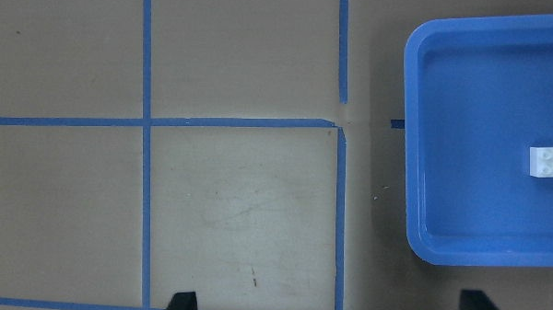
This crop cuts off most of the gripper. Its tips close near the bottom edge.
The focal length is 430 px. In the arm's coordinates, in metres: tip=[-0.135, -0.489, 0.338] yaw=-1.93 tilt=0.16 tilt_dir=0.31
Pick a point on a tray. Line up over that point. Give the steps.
Tray: pixel (443, 103)
Spot straight below the gripper: (340, 194)
Error right in the image ≈ 0.120 m
Error up in the image ≈ 0.103 m
Image right, in the arm's axes = (cos(yaw), sin(yaw)) = (cos(-1.93), sin(-1.93)) = (-0.352, -0.936)
Image up, in the arm's axes = (-sin(yaw), cos(yaw)) = (0.936, -0.352)
Move = error right · image right + error up · image up = 0.120 · (-0.352, -0.936) + 0.103 · (0.936, -0.352) = (0.054, -0.149) m
Goal = tip + move = (-0.135, -0.489) + (0.054, -0.149) = (-0.081, -0.638) m
Length of the move = √(0.054² + (-0.149)²) = 0.158 m
Lined up before moving (within 0.02 m)? 0.158 ≥ 0.02, so no
